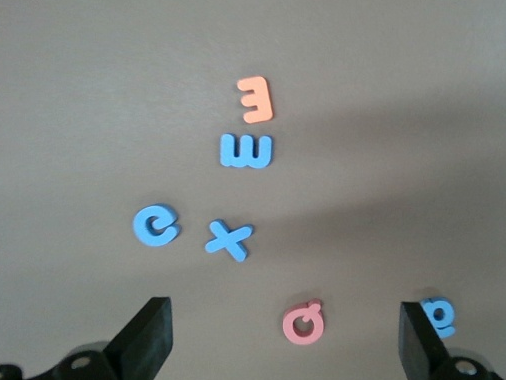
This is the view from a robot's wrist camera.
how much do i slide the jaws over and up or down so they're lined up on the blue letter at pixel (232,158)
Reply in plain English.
In the plane perpendicular to the gripper's axis, the tool must move to align with the blue letter at pixel (232,158) by 4.7 cm left and 6.2 cm up.
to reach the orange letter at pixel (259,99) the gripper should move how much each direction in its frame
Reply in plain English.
To touch the orange letter at pixel (259,99), the robot must shift its gripper 2.6 cm left, 10.5 cm up and 12.4 cm forward.
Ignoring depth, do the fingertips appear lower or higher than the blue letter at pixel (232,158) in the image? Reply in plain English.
The fingertips are lower in the image.
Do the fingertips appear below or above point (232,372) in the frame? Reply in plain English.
In the frame, the fingertips are above point (232,372).
